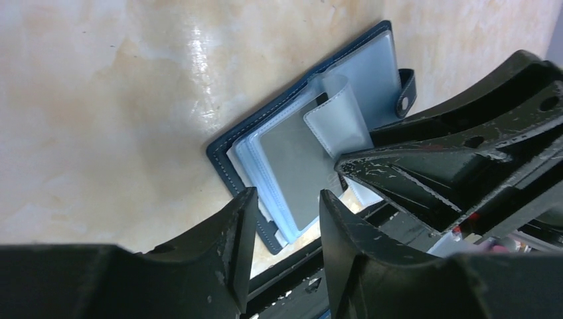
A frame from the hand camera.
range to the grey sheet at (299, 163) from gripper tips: 4.0 centimetres
